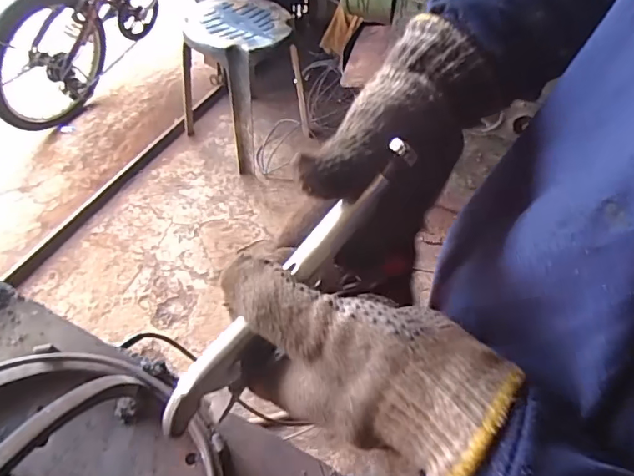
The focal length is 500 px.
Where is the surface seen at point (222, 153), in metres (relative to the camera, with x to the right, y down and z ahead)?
(-0.317, -0.290, 1.692)

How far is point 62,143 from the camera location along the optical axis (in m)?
1.731

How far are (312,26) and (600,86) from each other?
89.29 inches

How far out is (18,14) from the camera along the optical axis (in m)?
1.490

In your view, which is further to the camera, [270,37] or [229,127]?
[229,127]

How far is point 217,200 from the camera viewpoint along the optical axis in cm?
156.0

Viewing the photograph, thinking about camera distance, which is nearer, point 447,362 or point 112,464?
point 447,362

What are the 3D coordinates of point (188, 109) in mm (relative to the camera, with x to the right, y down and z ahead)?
(-430, -433, 1675)

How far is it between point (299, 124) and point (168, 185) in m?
0.463

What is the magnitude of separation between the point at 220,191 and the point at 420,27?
1341 millimetres

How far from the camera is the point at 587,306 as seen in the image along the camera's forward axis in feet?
0.654

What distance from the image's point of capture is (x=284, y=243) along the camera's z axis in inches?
12.27

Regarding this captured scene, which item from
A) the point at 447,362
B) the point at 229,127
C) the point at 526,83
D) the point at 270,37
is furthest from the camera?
the point at 229,127

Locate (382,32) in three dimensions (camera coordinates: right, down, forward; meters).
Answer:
(0.196, -0.615, 1.428)

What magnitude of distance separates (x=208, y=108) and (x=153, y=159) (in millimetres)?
295

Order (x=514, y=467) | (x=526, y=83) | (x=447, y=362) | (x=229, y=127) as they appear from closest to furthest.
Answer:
(x=514, y=467) → (x=447, y=362) → (x=526, y=83) → (x=229, y=127)

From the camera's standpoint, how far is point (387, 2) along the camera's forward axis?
1.096 m

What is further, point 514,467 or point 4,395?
point 4,395

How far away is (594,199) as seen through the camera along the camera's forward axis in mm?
184

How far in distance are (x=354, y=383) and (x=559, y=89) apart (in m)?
0.191

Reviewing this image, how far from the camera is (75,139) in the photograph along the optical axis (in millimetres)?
1731

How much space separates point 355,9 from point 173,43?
3.385ft

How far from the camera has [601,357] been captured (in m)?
0.202
